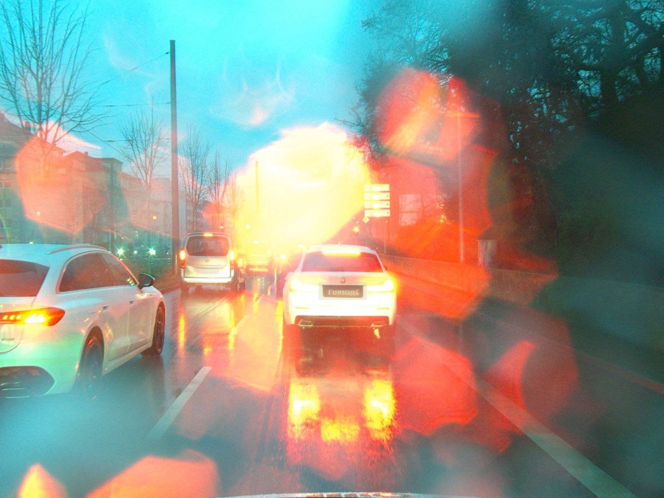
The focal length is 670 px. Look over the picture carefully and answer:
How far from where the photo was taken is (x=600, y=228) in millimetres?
13042

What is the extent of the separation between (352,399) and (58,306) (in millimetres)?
5283

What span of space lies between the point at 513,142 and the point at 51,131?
40.3 feet

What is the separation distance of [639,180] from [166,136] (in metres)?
18.0

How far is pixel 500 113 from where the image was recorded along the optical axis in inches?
764

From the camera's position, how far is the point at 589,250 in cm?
1335

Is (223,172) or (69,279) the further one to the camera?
(223,172)

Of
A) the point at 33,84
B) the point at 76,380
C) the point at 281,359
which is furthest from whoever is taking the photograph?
the point at 33,84

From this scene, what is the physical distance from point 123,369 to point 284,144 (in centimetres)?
4023

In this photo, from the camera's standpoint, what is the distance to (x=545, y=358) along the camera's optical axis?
13.6 m

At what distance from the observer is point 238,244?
66.7 feet

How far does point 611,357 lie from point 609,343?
1.79 meters

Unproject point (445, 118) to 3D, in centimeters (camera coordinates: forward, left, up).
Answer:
(2538, -429, 470)

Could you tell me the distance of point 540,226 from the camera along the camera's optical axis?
17071 mm

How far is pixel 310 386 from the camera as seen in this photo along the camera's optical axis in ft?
32.7

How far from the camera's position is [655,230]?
12.4 m

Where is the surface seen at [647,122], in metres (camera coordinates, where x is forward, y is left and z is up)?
(10.10, -4.73, 1.82)

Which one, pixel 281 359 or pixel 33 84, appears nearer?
pixel 281 359

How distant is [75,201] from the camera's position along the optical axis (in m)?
53.9

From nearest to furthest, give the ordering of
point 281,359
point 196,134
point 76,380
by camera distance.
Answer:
point 76,380 < point 281,359 < point 196,134

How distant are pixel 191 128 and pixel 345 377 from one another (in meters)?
27.2

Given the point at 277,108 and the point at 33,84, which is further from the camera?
the point at 277,108

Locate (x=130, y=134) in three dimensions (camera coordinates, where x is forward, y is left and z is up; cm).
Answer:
(2459, 743, 401)
